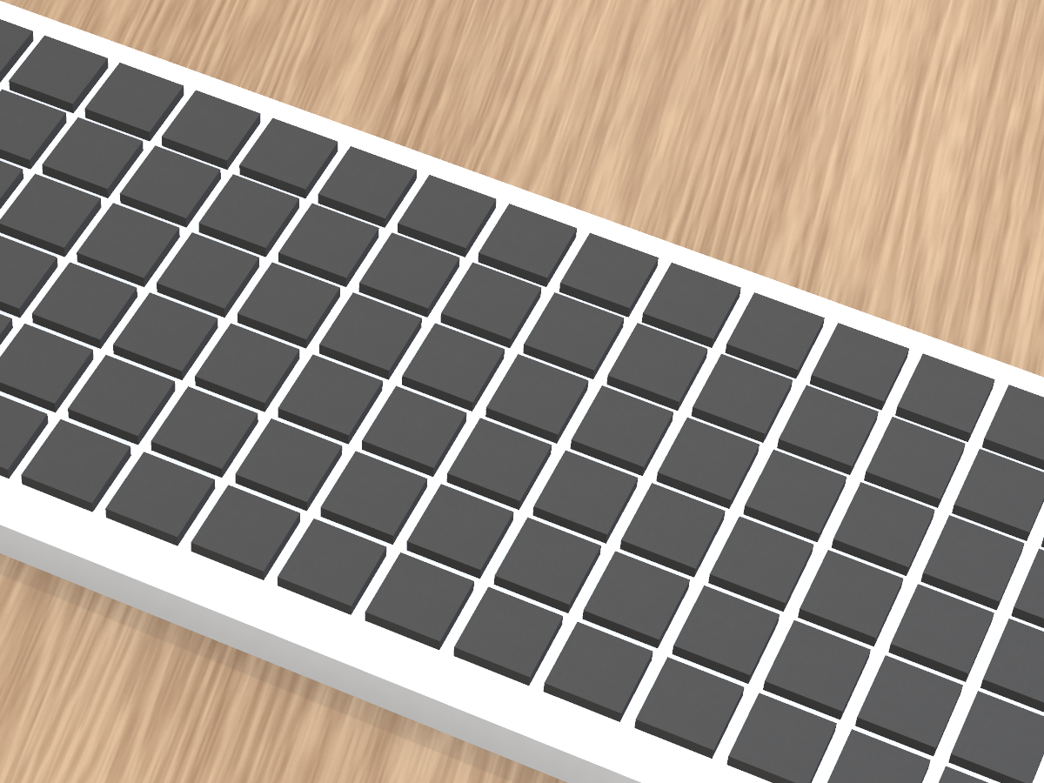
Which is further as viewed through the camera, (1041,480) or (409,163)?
(409,163)

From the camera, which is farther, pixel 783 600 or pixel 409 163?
pixel 409 163

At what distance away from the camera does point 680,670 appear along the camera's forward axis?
61.8 cm

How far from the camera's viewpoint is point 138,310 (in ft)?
2.19

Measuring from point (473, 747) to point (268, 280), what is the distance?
0.376ft

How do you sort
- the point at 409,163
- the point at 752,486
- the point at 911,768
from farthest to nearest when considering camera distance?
the point at 409,163
the point at 752,486
the point at 911,768

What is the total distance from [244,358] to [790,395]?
0.11 meters

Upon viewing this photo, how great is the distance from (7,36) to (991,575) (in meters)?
0.25

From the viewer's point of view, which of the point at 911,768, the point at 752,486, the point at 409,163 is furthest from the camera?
the point at 409,163

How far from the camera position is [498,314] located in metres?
0.67

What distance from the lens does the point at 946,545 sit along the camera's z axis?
641mm

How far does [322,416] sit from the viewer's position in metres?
0.65

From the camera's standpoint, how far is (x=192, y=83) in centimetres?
71.6

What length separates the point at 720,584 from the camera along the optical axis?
0.63 meters

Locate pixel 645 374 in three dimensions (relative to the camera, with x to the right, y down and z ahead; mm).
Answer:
(26, -4, 665)

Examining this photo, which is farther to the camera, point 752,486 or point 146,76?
point 146,76

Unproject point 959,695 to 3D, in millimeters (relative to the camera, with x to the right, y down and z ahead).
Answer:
(84, 59, 619)

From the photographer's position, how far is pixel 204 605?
2.060ft

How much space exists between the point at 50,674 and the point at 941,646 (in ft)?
0.57

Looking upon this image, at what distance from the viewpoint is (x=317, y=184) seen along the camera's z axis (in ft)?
2.29

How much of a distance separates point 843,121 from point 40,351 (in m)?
0.20

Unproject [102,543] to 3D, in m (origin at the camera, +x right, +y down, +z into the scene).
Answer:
(-0.083, 0.030, 0.634)

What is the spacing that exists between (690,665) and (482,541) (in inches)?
1.94
